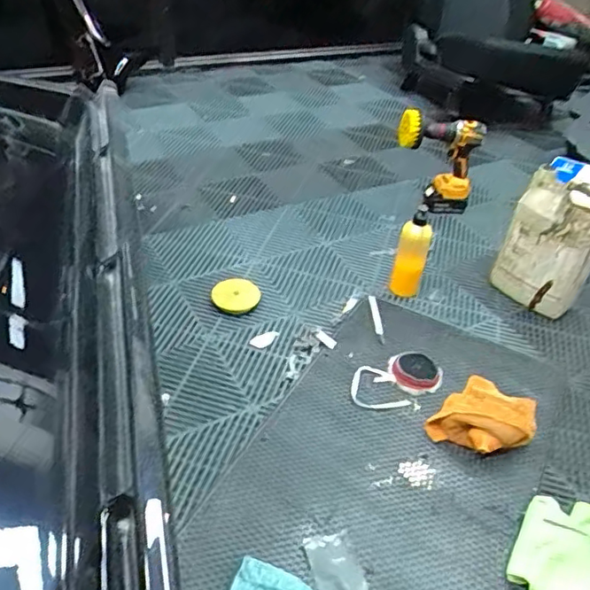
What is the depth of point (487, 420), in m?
0.93
